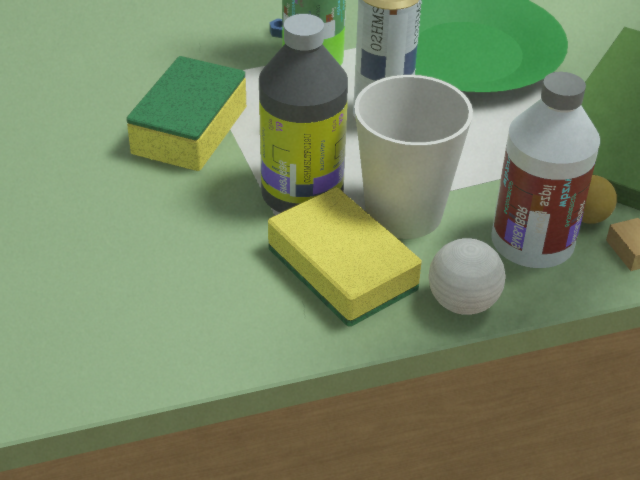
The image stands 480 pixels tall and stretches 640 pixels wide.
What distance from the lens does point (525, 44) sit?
42.99 inches

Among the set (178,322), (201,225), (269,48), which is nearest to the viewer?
(178,322)

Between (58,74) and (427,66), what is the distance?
35.5cm

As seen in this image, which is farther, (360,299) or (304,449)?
(304,449)

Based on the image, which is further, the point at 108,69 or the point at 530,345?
the point at 108,69

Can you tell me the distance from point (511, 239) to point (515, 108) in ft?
0.676

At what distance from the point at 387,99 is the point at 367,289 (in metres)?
0.167

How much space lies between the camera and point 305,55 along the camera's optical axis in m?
0.825

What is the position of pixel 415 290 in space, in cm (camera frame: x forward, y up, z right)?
(84.4, -3.9, 7.3)

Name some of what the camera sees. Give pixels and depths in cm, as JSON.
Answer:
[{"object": "sponge", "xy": [344, 256], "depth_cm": 82.8}, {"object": "plate", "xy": [488, 43], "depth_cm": 109.6}]

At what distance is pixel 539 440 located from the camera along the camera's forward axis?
1.738 meters

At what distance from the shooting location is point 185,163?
0.945 meters

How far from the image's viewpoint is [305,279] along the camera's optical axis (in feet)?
2.776

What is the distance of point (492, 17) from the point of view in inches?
44.26

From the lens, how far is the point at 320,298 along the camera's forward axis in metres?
0.836

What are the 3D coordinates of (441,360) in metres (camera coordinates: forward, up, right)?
(0.815, -0.089, 0.090)

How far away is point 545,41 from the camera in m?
1.082

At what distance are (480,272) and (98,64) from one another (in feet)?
1.543
